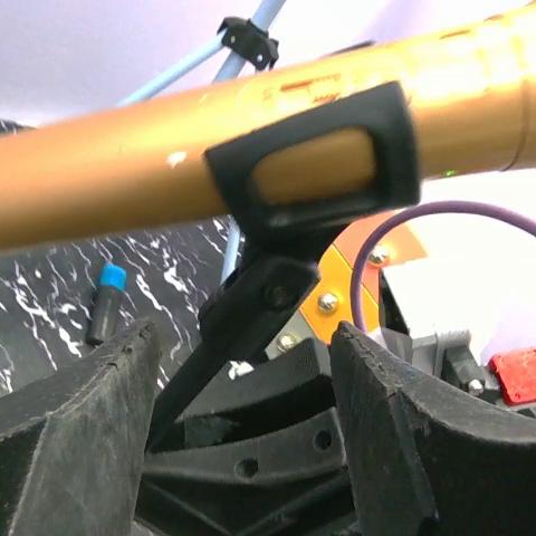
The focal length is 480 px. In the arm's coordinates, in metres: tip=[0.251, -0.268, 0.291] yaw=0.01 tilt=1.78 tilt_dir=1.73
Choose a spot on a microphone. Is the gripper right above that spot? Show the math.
Microphone: pixel (155, 156)
Where the gripper would land: (243, 330)
Error right in the image ≈ -0.050 m
Error up in the image ≈ -0.004 m
Image right, in the arm's axes = (cos(yaw), sin(yaw)) = (cos(0.01), sin(0.01)) = (1.000, 0.010)
Image up, in the arm's axes = (-sin(yaw), cos(yaw)) = (-0.010, 1.000)
Move = error right * image right + error up * image up = -0.050 * (1.000, 0.010) + (-0.004) * (-0.010, 1.000) = (-0.050, -0.005) m
Goal = tip + move = (0.251, -0.268) + (-0.050, -0.005) = (0.201, -0.273) m
Length of the move = sqrt((-0.050)^2 + (-0.005)^2) = 0.050 m
Lined up (within 0.02 m)? 0.050 >= 0.02, so no
